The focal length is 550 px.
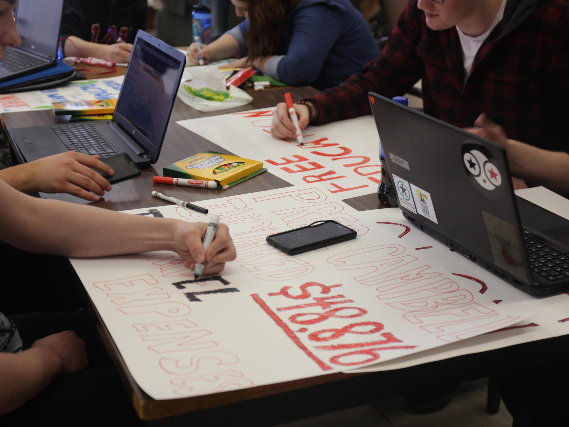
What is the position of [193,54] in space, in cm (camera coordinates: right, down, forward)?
(-39, -68, 235)

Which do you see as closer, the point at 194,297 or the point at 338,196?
the point at 194,297

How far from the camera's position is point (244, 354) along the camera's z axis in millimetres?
664

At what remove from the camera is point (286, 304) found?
0.78 m

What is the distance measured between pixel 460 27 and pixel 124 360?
128 cm

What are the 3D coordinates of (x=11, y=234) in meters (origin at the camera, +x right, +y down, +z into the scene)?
(-0.45, 0.03, 0.92)

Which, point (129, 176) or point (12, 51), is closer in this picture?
point (129, 176)

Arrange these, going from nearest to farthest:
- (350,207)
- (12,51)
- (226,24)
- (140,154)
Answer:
(350,207) < (140,154) < (12,51) < (226,24)

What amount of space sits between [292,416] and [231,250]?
306mm

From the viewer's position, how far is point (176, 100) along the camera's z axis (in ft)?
6.20

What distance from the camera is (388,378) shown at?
656 mm

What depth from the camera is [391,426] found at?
1479 millimetres

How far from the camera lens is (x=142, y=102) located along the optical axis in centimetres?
138

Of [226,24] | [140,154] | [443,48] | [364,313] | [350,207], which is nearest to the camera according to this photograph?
[364,313]

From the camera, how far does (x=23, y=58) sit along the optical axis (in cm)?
208

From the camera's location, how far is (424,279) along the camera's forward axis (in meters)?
0.86

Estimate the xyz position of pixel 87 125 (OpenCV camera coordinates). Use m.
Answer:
(-0.55, -0.25, 1.55)

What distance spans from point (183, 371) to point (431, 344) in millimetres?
302

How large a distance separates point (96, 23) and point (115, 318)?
90.2 inches

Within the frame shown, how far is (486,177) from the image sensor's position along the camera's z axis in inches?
29.3

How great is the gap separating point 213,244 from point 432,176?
0.37 m

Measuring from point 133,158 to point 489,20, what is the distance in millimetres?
981
